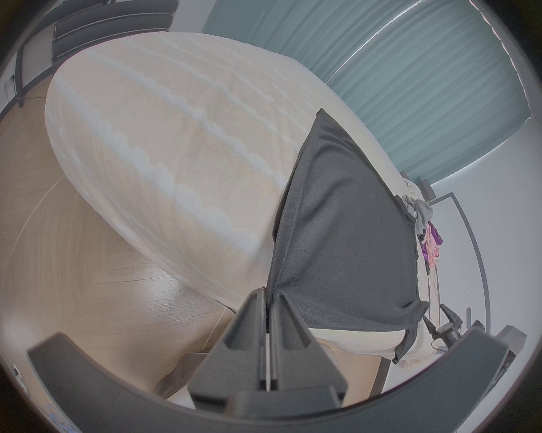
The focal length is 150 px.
1. Does the camera see the point at (x=230, y=207) from a shorter distance than the point at (x=340, y=115)?
Yes
2. Does the camera see the point at (x=211, y=91) from a shorter distance than the point at (x=344, y=130)?
Yes
3. Does the camera see the point at (x=317, y=270) from a shorter distance than the point at (x=183, y=148)?
No
4. What's the distance to the point at (x=288, y=173) from the camera position? (in cm) A rough figure will do. Number only.
17
5. In three-dimensional space, how far apart are the point at (x=344, y=130) and the point at (x=340, y=115)? (in cm) A rough figure will do. Number only.
26
